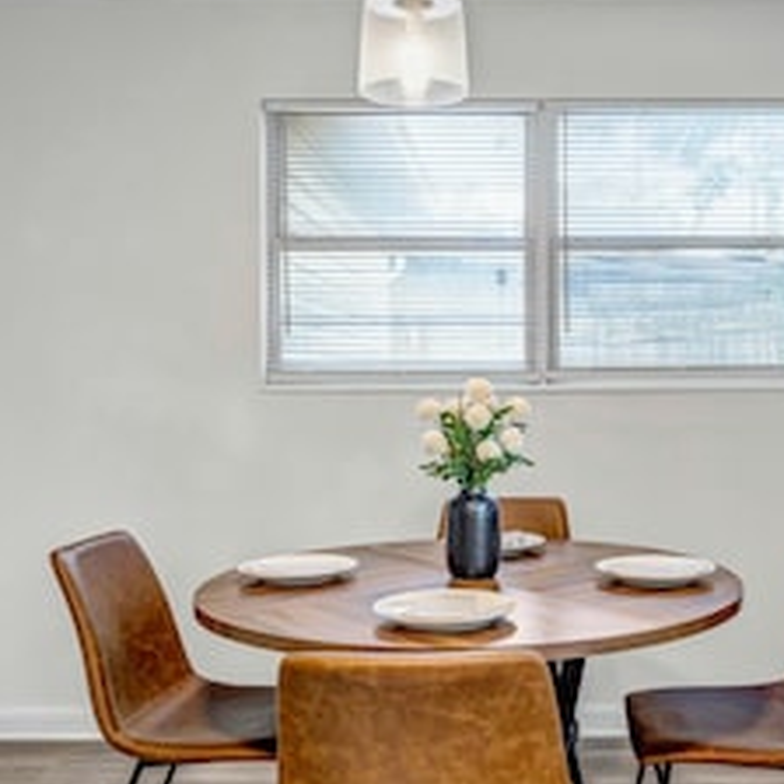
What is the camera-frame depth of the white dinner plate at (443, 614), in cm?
198.1
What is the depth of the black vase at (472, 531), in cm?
236.9
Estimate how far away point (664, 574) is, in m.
2.370
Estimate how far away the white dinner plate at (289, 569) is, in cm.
239.4
